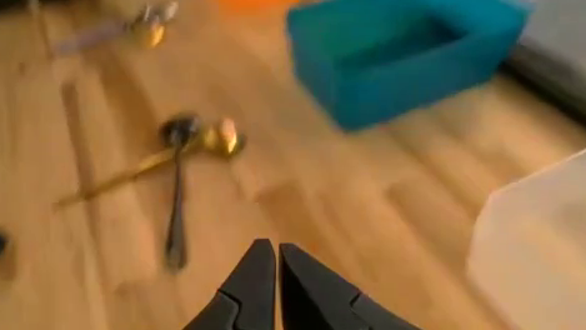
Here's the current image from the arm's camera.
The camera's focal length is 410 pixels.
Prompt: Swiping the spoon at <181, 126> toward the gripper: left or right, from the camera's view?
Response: Right.

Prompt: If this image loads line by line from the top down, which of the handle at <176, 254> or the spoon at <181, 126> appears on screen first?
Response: The spoon.

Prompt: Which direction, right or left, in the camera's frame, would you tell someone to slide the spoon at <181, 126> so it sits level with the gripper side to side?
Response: Right.

